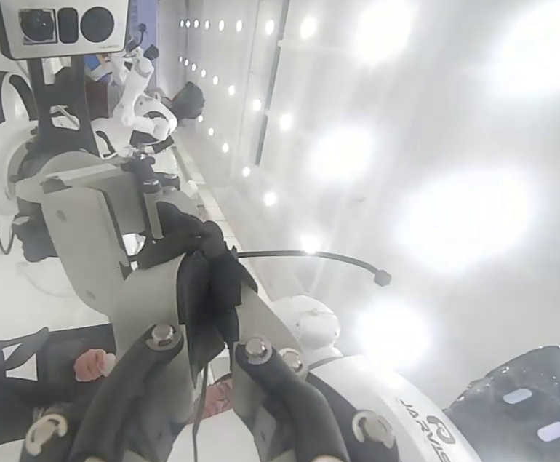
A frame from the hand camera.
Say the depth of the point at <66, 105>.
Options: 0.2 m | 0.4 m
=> 0.2 m
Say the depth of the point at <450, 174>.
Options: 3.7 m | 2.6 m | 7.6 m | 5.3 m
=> 3.7 m
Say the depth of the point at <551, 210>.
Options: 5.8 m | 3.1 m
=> 3.1 m
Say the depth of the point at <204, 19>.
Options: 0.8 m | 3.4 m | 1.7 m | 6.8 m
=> 6.8 m
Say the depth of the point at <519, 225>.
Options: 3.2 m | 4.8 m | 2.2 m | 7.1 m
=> 3.2 m
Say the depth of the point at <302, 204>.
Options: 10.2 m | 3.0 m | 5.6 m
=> 5.6 m
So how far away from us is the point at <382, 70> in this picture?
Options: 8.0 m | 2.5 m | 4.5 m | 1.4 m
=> 4.5 m
